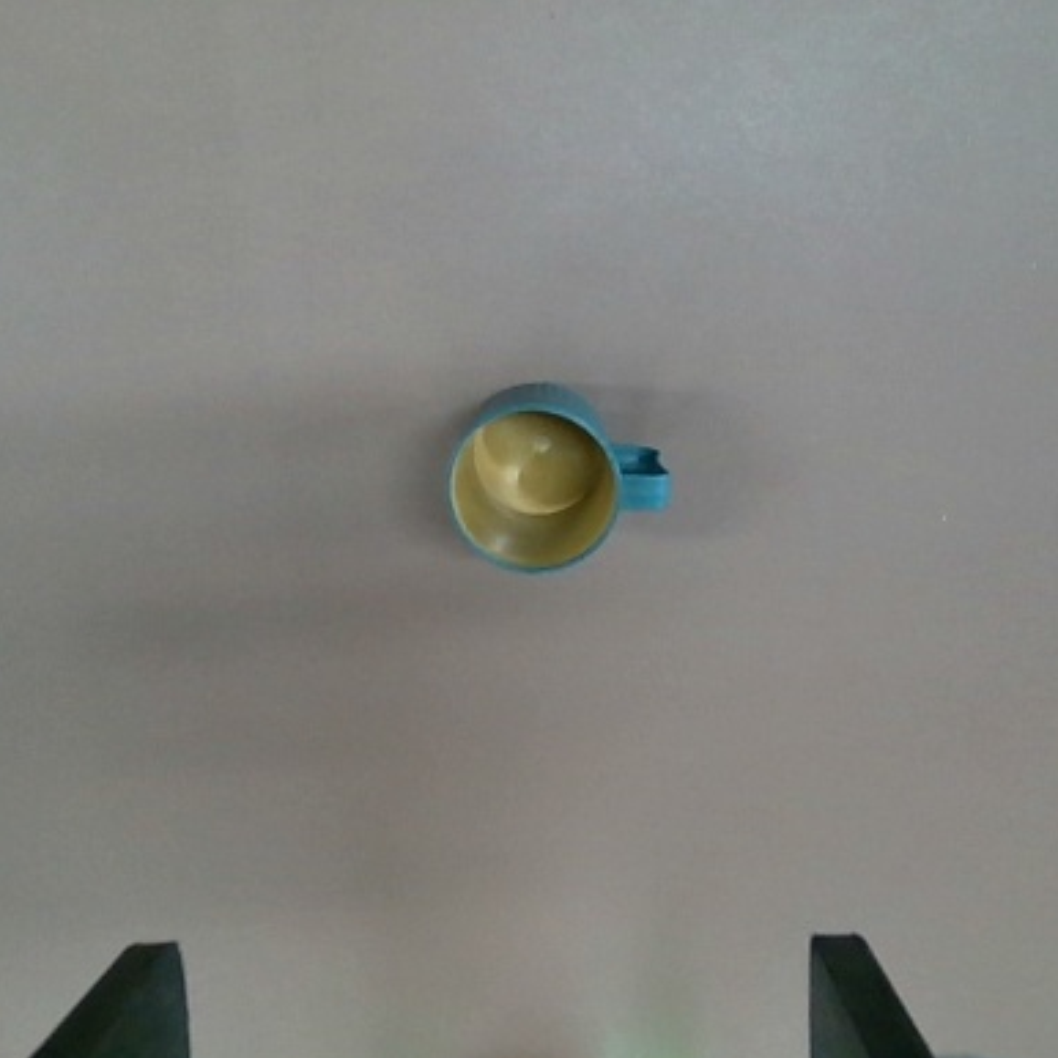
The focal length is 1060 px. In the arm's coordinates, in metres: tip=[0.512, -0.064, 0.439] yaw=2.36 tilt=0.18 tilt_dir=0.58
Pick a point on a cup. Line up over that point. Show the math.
Cup: pixel (541, 486)
Spot straight below the gripper: (569, 449)
Gap right in the picture ~ -0.016 m
Gap up in the picture ~ -0.021 m
Picture right, in the arm's axes = (cos(yaw), sin(yaw)) = (cos(2.36), sin(2.36)) = (-0.710, 0.704)
Picture up, in the arm's axes = (-sin(yaw), cos(yaw)) = (-0.704, -0.710)
Move = gap right * picture right + gap up * picture up = -0.016 * (-0.710, 0.704) + (-0.021) * (-0.704, -0.710) = (0.026, 0.004) m
Target = tip + move = (0.512, -0.064) + (0.026, 0.004) = (0.538, -0.060) m
Distance to move = sqrt(0.026**2 + 0.004**2) = 0.026 m
Already lined up (within 0.02 m)? 0.026 >= 0.02, so no
